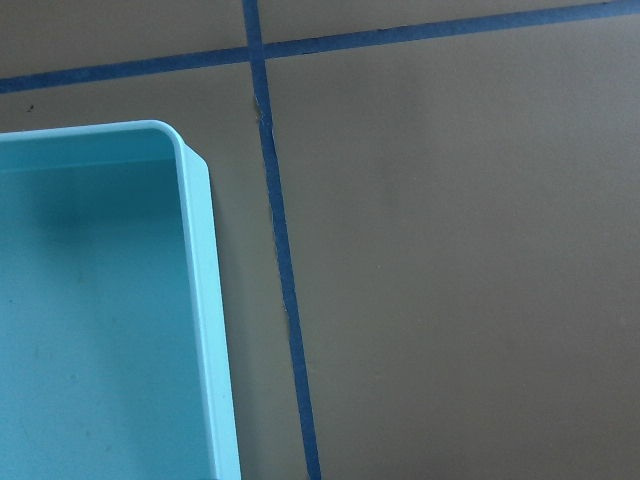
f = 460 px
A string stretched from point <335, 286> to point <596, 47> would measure 25.8 cm.
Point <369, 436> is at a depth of 35.8 cm.
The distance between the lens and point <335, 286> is 34.6 cm.
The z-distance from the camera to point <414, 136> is 33.7 cm.
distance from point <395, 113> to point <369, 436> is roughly 24.6 cm
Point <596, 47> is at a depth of 33.4 cm.
